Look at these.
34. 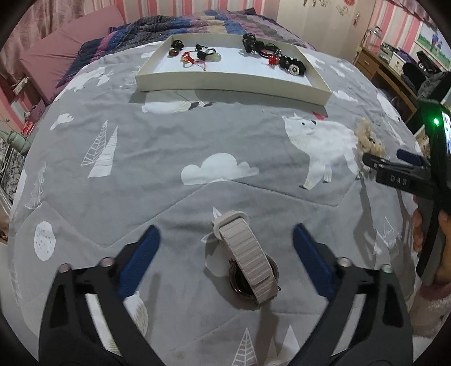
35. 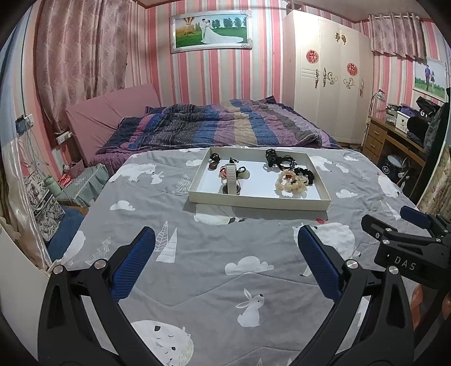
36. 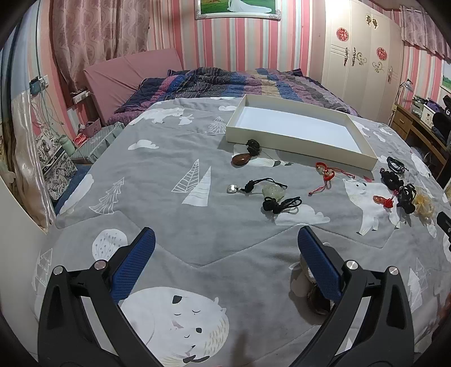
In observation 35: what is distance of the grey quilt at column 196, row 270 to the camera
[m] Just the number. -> 0.264
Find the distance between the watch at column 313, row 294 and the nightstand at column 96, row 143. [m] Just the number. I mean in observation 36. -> 1.377
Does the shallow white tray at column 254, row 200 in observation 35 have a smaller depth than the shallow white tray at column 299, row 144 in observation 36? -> no
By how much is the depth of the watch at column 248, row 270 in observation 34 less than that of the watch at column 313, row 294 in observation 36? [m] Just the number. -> 0.021
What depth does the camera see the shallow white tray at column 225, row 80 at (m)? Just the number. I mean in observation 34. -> 0.233
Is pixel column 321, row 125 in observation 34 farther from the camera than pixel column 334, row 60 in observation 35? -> no
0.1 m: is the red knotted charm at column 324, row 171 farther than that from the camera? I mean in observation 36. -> yes
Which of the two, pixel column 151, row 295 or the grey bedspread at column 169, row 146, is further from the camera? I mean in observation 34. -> grey bedspread at column 169, row 146
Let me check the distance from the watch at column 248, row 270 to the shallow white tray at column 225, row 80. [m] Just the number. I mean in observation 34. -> 0.247
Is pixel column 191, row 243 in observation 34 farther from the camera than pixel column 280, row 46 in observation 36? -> no
